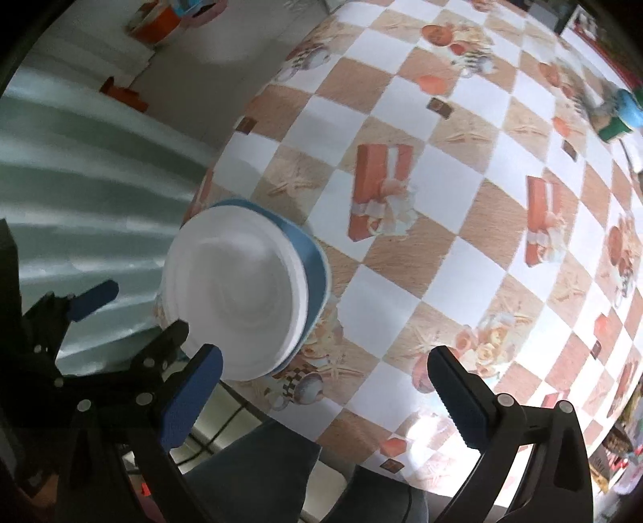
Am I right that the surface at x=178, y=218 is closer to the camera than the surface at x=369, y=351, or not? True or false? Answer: false
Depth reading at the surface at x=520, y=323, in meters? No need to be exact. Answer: Maybe 0.18 metres.
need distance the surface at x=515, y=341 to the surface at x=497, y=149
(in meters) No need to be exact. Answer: ~0.19 metres
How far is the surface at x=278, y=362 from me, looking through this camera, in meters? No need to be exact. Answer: Its depth is about 0.19 metres.
